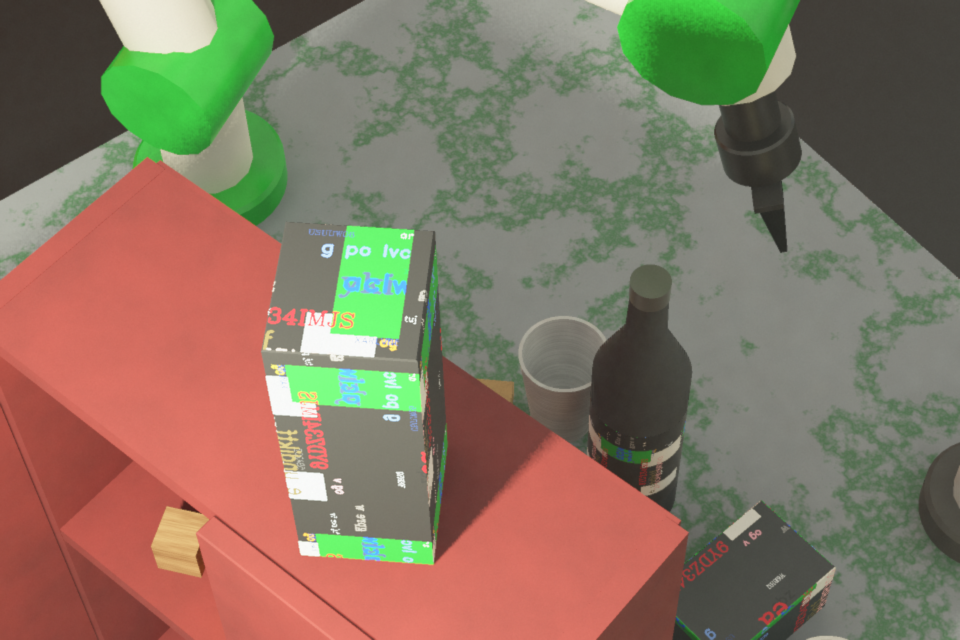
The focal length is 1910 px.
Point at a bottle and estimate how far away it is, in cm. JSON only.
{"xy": [641, 393], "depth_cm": 142.2}
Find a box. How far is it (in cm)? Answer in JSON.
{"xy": [359, 389], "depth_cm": 87.5}
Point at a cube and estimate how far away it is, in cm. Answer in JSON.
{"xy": [179, 542], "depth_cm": 126.0}
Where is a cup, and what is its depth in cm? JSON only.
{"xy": [560, 366], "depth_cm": 163.2}
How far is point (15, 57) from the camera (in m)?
2.737
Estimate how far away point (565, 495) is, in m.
1.034
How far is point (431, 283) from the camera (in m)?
0.892
